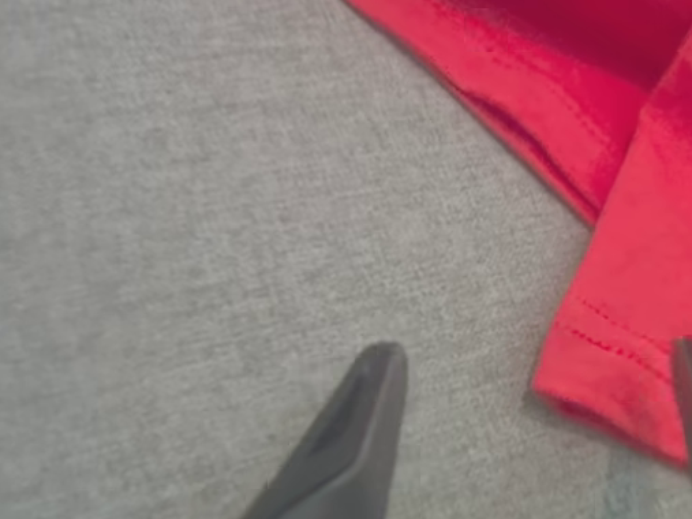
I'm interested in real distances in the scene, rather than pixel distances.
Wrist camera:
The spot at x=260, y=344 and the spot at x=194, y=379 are 11 mm apart.
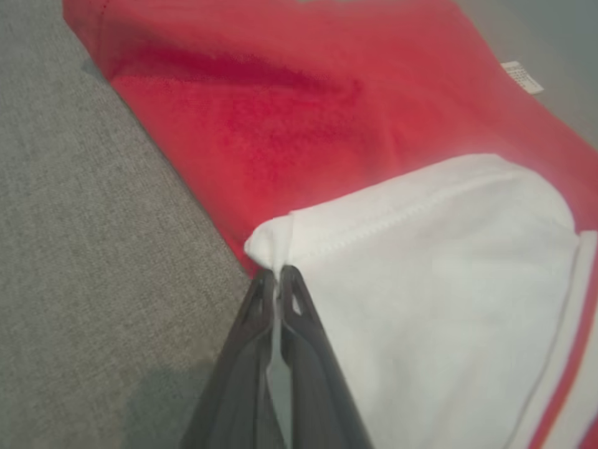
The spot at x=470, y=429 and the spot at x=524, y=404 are 22 mm apart.
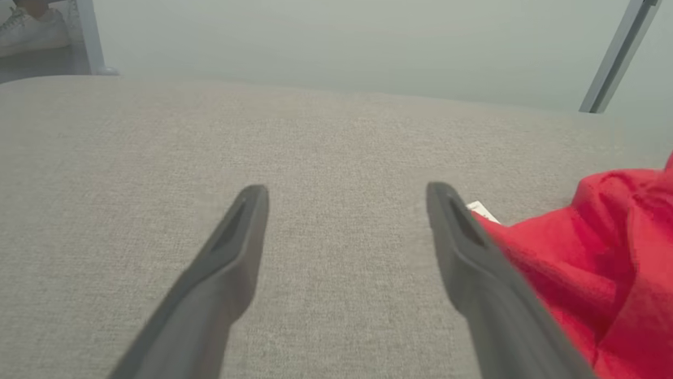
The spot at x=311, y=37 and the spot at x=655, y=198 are 626 mm apart.
